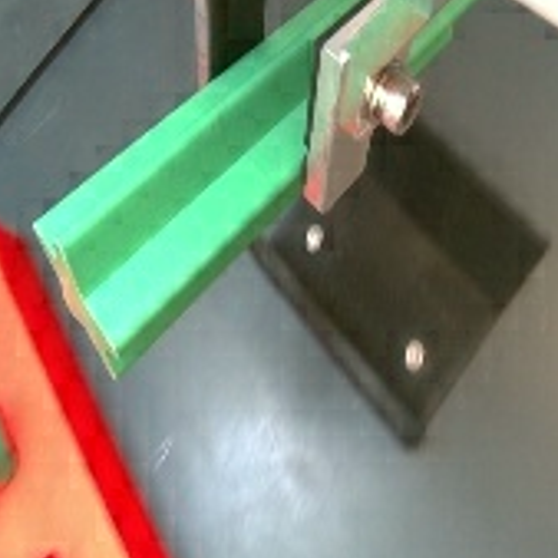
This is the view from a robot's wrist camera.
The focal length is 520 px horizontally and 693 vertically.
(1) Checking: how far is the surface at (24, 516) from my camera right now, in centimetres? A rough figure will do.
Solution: 27
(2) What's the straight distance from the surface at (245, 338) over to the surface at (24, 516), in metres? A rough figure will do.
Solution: 0.14
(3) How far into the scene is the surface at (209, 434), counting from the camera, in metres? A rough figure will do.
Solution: 0.31
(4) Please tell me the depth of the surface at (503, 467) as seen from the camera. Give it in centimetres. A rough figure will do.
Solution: 28
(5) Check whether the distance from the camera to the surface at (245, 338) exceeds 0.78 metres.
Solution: No
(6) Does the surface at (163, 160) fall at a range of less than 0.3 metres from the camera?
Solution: Yes
